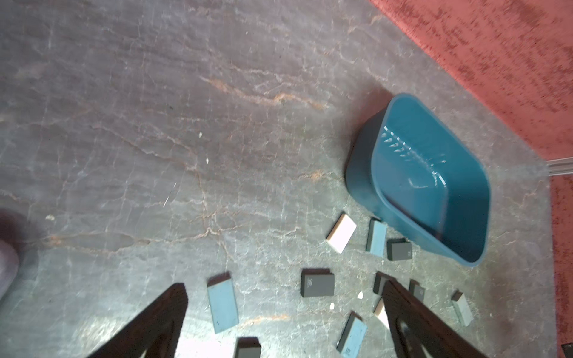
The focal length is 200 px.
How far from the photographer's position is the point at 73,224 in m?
0.178

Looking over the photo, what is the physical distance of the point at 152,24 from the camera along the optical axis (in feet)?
0.745

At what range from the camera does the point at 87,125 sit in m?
0.192

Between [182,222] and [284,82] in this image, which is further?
[284,82]

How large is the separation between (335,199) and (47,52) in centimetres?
34.4

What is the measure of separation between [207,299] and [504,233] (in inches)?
24.51

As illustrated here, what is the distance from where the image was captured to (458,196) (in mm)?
356

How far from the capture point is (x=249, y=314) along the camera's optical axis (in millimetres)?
224

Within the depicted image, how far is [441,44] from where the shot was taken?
436 millimetres

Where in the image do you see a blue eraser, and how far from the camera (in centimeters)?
(222, 305), 20.7 centimeters

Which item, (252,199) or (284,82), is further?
(284,82)

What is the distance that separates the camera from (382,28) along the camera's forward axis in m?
0.387

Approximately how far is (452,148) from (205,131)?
0.375 meters

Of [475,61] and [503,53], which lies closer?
[503,53]

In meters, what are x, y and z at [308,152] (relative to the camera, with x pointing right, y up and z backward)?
(0.034, 0.034, -0.282)

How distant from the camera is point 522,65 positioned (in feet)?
1.362

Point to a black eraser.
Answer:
[317, 283]

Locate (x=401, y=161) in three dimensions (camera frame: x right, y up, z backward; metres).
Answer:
(0.202, 0.026, -0.346)

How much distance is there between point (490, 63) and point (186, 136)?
24.57 inches
